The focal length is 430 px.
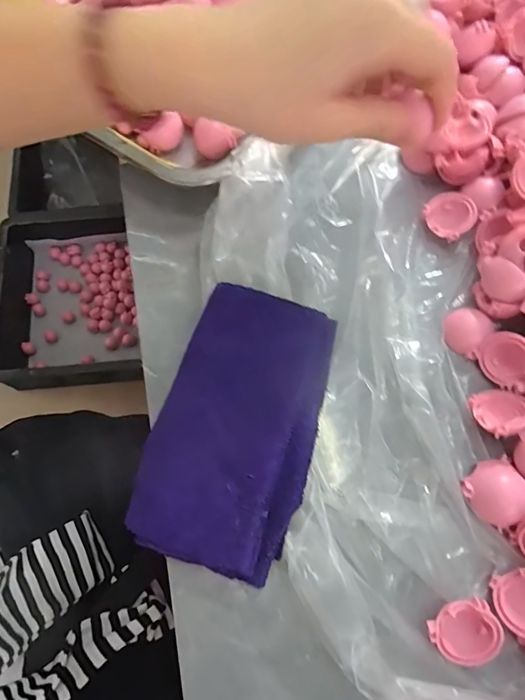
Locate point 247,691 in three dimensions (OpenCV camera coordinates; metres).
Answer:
(-0.007, 0.166, 0.202)

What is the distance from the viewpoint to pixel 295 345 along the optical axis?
0.789 feet

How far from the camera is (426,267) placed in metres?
0.282

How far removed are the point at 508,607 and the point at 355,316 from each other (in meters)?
0.172

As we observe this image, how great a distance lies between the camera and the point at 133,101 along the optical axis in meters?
0.205

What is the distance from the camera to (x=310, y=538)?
0.212m

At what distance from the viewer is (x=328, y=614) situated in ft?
0.653

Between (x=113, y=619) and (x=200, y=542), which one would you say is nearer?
(x=200, y=542)

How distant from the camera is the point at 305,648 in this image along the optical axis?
0.204 meters

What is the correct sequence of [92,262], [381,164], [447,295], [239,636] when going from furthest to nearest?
[92,262] > [381,164] > [447,295] > [239,636]

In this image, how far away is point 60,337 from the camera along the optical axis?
1060mm

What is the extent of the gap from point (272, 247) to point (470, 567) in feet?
0.692

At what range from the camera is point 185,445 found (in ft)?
0.764

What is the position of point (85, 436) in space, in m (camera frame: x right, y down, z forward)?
(-0.184, 0.090, 0.440)

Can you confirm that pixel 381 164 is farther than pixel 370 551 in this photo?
Yes

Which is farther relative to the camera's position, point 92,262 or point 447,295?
point 92,262

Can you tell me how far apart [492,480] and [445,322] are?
9.6 centimetres

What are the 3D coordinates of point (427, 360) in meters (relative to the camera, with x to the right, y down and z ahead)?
(0.098, 0.006, 0.251)

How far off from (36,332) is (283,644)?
1049 millimetres

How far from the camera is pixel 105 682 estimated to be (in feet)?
0.963

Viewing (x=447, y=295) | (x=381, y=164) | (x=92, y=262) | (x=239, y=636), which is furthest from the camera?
(x=92, y=262)

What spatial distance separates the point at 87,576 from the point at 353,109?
374mm

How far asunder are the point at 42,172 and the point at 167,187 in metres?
1.113
